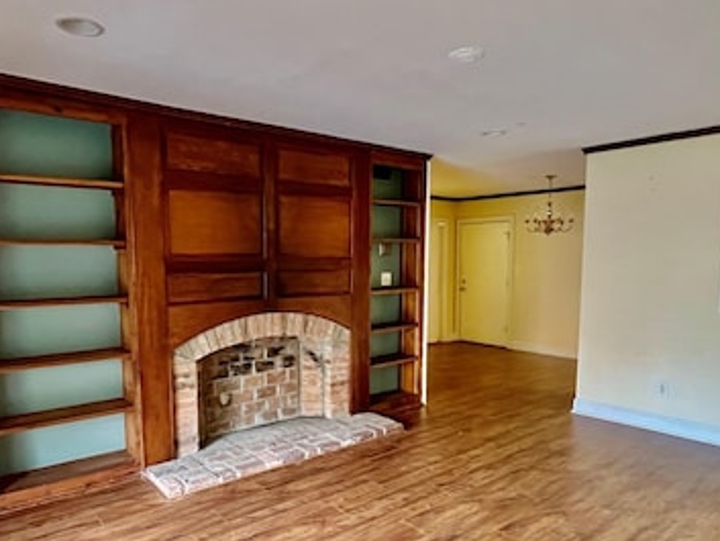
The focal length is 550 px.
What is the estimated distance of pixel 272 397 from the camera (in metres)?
4.62

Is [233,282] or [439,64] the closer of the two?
[439,64]

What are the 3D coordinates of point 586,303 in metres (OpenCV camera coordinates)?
(2.14, 0.34, 5.27)

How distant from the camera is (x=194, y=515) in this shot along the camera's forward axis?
3.03m

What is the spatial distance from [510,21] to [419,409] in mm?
3712

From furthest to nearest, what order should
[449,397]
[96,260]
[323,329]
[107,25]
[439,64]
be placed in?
1. [449,397]
2. [323,329]
3. [96,260]
4. [439,64]
5. [107,25]

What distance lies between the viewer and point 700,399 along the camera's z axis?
4.52 metres

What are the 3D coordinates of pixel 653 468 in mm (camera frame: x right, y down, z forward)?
(2081, 1425, 3864)

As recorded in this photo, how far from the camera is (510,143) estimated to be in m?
4.94

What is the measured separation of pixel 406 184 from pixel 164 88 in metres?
2.79

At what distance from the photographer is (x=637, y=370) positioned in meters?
4.90

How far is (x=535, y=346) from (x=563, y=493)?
17.1ft

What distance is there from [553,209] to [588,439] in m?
4.48

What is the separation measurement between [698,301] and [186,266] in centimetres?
403

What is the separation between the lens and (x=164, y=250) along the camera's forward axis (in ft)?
12.0

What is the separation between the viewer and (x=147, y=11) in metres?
2.25

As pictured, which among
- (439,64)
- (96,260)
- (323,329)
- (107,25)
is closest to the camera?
(107,25)

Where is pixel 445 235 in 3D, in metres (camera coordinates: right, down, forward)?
(1.42, -0.53, 9.35)

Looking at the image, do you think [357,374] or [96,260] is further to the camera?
[357,374]

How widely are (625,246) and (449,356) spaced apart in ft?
11.9

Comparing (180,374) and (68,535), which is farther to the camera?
(180,374)

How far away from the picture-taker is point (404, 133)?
4461mm

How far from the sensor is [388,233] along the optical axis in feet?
17.7
